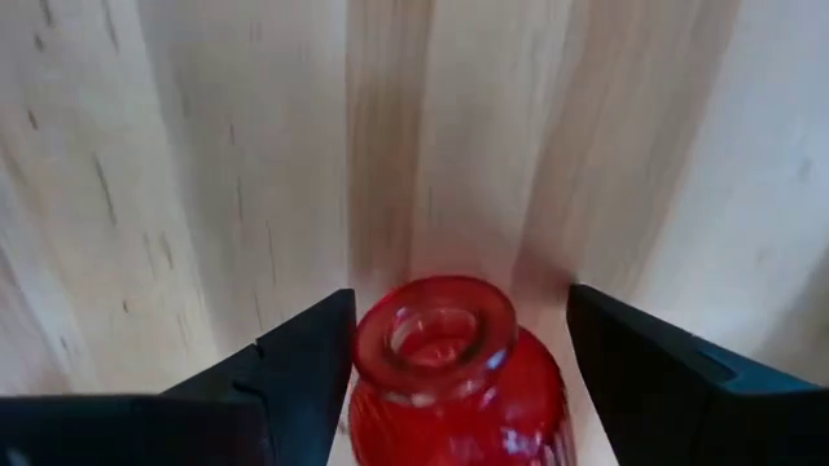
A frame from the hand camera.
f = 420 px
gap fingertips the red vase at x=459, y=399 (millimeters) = 28
